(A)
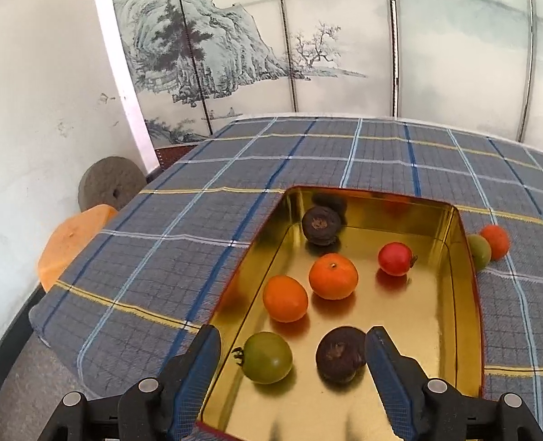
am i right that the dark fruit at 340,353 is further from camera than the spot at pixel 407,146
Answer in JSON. {"answer": false}
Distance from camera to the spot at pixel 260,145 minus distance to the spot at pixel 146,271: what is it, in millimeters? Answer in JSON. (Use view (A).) {"answer_mm": 240}
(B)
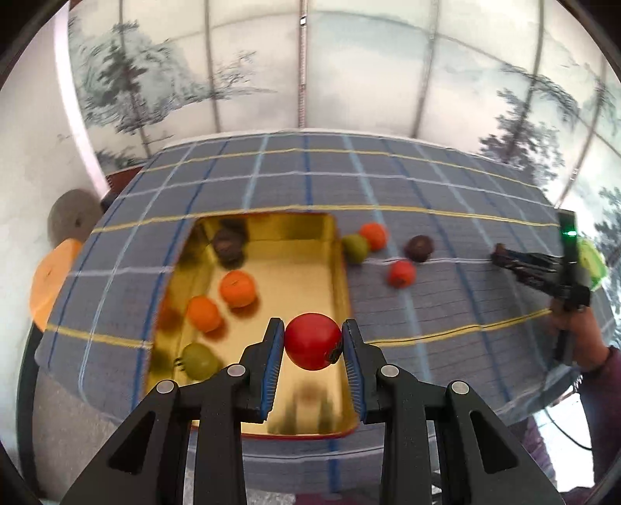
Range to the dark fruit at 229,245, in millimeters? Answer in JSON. {"answer_mm": 281}
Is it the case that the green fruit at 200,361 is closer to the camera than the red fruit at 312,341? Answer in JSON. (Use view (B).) {"answer": false}
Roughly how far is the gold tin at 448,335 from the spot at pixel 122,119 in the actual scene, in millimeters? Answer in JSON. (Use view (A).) {"answer_mm": 1895}
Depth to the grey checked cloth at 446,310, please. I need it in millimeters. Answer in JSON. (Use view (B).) {"answer_mm": 254}
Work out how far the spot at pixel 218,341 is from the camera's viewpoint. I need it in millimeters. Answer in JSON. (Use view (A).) {"answer_mm": 105}
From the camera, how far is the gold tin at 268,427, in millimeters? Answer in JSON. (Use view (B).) {"answer_mm": 178}
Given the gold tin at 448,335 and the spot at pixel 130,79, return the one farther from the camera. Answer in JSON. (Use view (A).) {"answer": "spot at pixel 130,79"}
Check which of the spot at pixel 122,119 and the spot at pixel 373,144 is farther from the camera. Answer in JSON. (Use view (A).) {"answer": "spot at pixel 122,119"}
